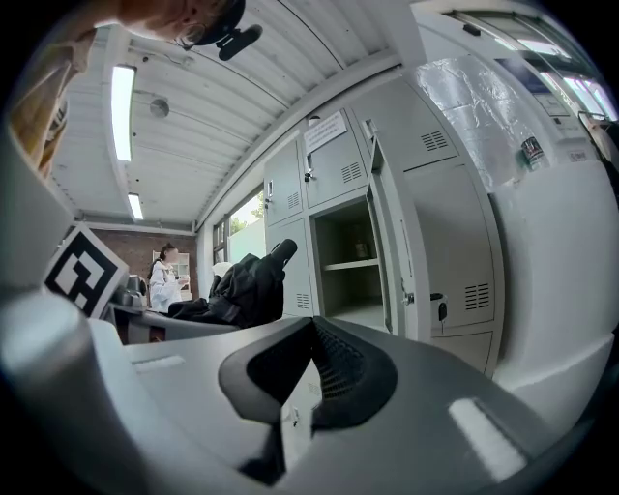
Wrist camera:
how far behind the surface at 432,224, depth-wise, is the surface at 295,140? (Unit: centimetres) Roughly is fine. 35 centimetres
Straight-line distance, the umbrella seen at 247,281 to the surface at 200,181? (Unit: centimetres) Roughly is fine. 312 centimetres
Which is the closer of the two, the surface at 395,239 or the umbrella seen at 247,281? the umbrella seen at 247,281
